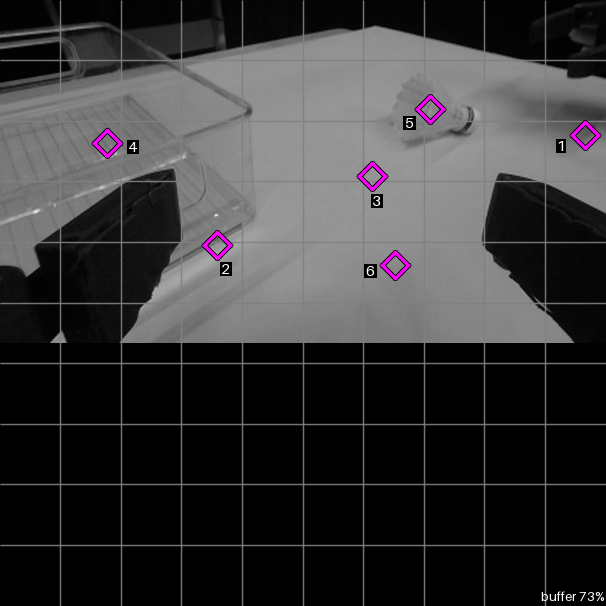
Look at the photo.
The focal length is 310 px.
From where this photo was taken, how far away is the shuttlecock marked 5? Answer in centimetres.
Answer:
~27.5cm
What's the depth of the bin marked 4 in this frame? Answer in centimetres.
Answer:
~27.2cm
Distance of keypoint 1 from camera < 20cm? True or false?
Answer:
False
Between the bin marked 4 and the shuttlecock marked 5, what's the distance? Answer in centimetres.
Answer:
~28.8cm
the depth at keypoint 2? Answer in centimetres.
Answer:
~18.8cm
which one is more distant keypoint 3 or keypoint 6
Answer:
Keypoint 3
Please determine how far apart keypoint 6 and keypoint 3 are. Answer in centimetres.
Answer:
~8.4cm
